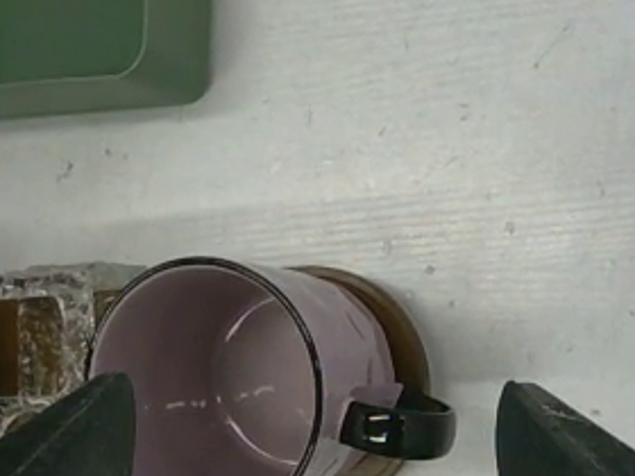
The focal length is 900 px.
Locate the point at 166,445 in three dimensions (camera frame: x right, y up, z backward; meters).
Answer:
(-0.055, -0.076, -0.323)

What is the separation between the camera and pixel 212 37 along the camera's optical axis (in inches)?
17.03

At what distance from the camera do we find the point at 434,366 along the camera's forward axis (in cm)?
37.5

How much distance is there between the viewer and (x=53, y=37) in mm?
469

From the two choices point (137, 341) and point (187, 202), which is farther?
point (187, 202)

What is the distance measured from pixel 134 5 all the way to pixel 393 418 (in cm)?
27.2

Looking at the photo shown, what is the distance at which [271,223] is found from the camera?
0.410 meters

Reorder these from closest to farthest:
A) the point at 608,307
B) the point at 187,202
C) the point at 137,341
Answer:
the point at 137,341, the point at 608,307, the point at 187,202

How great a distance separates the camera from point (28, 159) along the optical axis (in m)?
0.469

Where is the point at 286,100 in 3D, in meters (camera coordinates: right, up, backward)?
(-0.014, 0.062, -0.414)

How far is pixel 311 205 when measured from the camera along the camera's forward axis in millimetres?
404

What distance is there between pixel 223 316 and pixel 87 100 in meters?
0.141

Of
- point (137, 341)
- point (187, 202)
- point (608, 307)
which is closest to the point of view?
point (137, 341)

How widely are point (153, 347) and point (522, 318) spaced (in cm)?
14.8

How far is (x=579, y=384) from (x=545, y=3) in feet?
0.514

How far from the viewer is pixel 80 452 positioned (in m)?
0.117

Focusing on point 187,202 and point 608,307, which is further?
point 187,202

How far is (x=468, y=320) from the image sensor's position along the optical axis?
0.371 meters

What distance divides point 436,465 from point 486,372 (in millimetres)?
45

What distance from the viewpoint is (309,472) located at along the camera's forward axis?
10.83 inches

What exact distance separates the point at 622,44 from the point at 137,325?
0.719 ft

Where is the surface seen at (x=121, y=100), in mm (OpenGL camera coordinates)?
(-93, 64, -428)

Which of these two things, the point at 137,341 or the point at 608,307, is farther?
the point at 608,307
